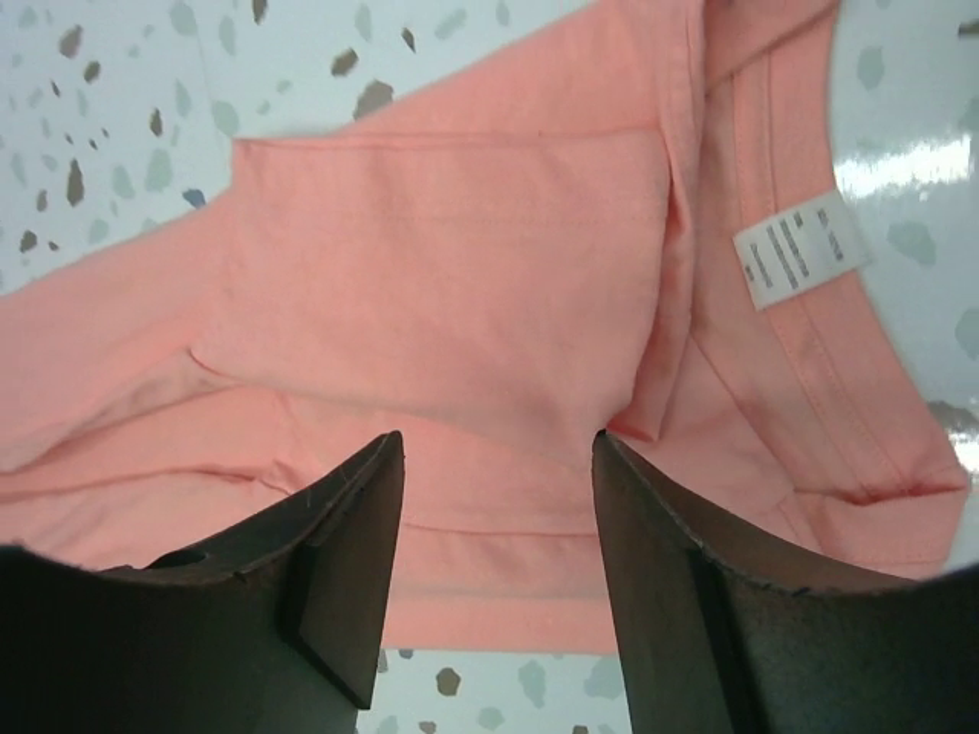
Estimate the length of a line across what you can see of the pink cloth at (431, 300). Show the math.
Physical span ≈ 22.9 cm
Opposite edges: (385, 110), (517, 648)
Span in the image = sqrt((517 - 385)^2 + (648 - 110)^2) = 554 px
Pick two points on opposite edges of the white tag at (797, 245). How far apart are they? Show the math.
Physical span ≈ 2.5 cm
Opposite edges: (781, 211), (815, 285)
Span in the image = sqrt((815 - 781)^2 + (285 - 211)^2) = 81 px
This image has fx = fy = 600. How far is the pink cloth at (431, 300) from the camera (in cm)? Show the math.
Distance from the camera = focal length * physical span / span in the image = 600 * 22.9 / 554 = 24.8 cm
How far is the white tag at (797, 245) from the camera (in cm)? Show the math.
Distance from the camera = focal length * physical span / span in the image = 600 * 2.5 / 81 = 18.5 cm
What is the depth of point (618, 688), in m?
0.243
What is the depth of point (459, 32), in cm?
22.3
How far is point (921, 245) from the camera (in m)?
0.177
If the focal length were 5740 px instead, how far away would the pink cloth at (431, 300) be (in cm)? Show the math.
Distance from the camera = focal length * physical span / span in the image = 5740 * 22.9 / 554 = 237.3 cm
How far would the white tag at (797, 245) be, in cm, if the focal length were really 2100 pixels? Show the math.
Distance from the camera = focal length * physical span / span in the image = 2100 * 2.5 / 81 = 64.8 cm
